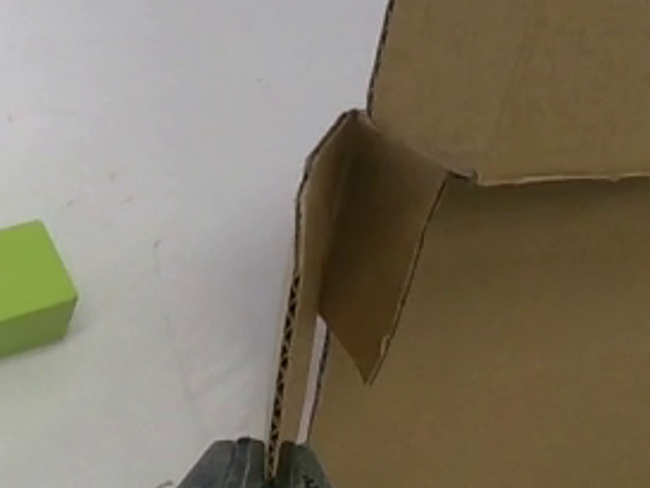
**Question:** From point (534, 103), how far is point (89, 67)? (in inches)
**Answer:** 8.1 in.

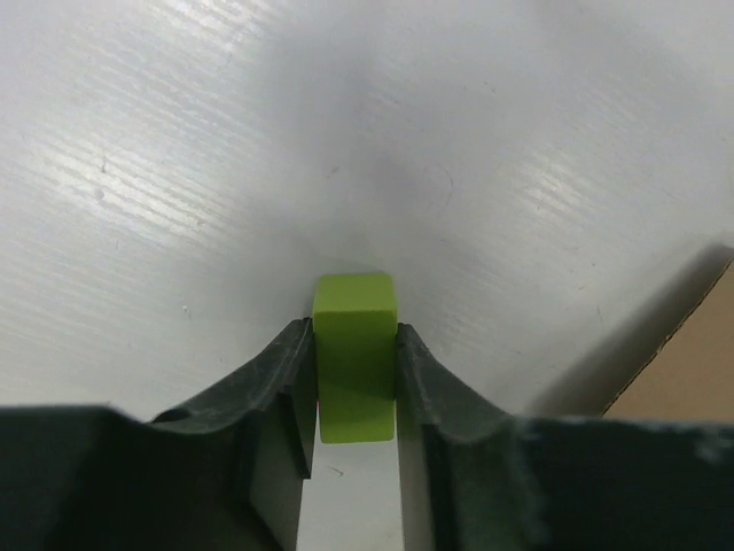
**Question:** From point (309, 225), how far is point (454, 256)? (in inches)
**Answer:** 1.9 in.

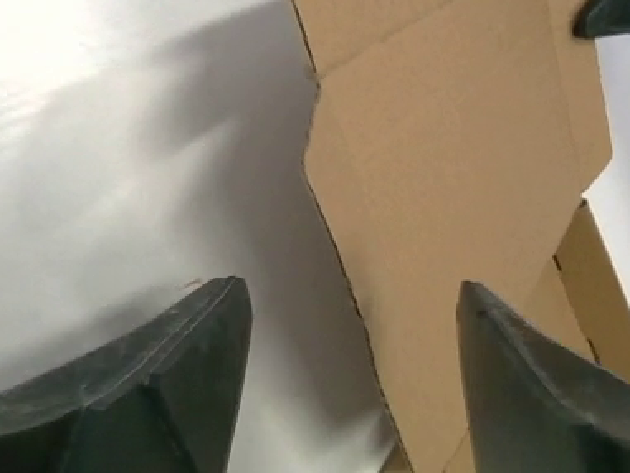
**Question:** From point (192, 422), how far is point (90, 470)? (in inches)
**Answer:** 1.5 in.

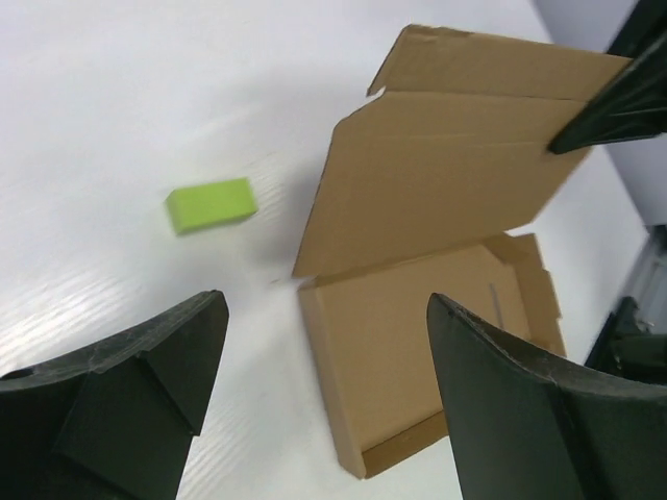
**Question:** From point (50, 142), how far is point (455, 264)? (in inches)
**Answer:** 12.7 in.

